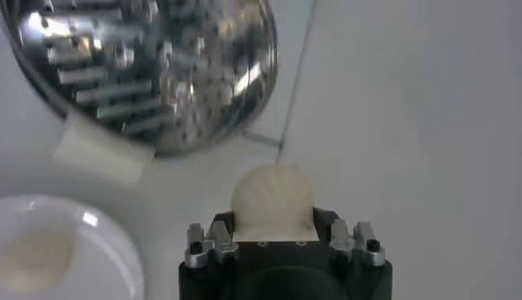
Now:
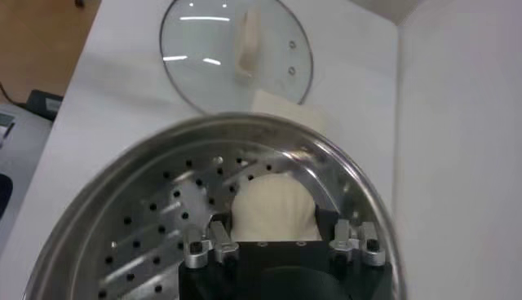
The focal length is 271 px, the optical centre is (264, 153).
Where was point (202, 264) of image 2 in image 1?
on the gripper
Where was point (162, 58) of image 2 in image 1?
out of view
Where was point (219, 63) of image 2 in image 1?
out of view
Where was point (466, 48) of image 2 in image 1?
out of view
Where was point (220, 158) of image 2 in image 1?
out of view
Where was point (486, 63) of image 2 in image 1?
out of view
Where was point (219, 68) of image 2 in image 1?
out of view
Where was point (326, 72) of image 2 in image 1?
out of view
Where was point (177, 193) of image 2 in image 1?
out of view
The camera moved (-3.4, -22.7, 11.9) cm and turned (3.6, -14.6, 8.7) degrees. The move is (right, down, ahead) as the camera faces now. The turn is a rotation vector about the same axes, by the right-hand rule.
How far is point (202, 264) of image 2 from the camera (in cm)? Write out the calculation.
Same point in image 1: it moves with the camera, so can't triangulate
Estimated depth ≈ 14.5 cm
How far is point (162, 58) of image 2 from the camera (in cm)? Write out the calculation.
Same point in image 1: out of view, so can't triangulate
Estimated depth ≈ 44.5 cm
